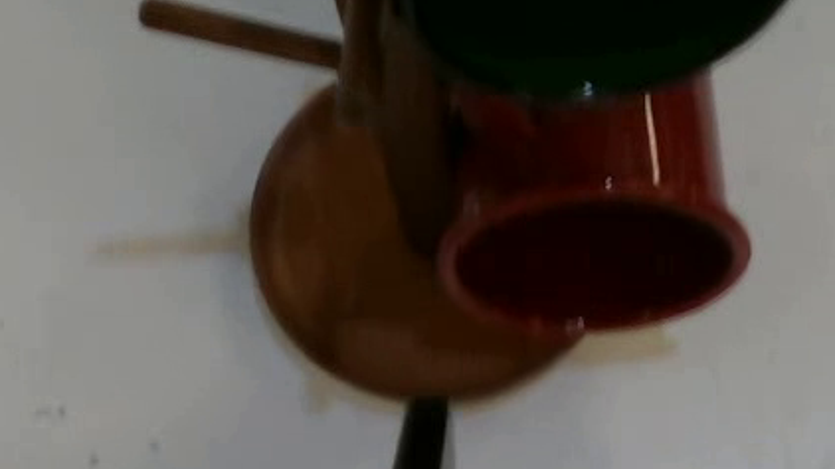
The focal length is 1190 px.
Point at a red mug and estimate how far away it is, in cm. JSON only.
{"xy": [594, 222], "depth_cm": 42.1}
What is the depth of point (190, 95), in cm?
52.5
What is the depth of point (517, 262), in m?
0.414
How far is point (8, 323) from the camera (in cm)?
48.7
